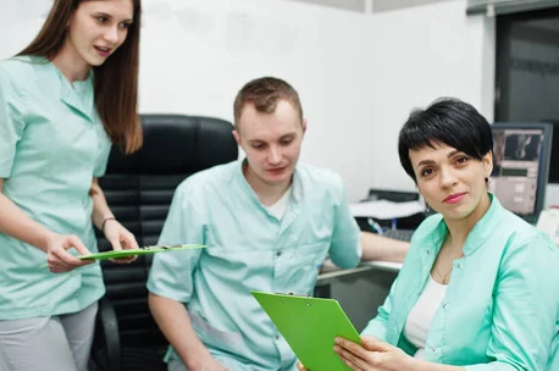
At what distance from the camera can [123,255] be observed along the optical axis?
1.34m

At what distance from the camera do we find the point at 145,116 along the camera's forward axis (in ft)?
6.62

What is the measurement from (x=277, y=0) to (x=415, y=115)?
1568mm

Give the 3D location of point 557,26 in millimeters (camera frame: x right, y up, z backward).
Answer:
(1132, 649, -2672)

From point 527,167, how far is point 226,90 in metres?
1.19

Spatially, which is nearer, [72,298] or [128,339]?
[72,298]

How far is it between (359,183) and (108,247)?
153 centimetres

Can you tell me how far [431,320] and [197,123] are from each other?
1.06m

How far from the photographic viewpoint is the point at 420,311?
1.38 metres

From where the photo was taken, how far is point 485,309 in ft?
4.05

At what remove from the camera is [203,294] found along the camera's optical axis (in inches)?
68.2

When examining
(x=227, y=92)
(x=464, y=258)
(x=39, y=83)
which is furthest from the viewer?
(x=227, y=92)

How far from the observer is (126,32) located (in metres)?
1.65

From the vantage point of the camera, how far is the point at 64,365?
5.01ft

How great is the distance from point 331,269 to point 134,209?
2.22 feet

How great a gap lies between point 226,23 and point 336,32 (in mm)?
646

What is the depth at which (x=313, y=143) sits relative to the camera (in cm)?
297

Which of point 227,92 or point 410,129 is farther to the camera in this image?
point 227,92

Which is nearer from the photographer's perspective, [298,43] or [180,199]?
[180,199]

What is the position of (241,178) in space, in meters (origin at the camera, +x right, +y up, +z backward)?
(-0.11, 0.02, -1.76)

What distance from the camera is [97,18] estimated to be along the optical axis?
1558 millimetres

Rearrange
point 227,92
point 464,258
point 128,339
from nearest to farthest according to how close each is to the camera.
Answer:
point 464,258 < point 128,339 < point 227,92

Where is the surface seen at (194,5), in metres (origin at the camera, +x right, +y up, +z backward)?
(-0.33, 0.69, -2.47)
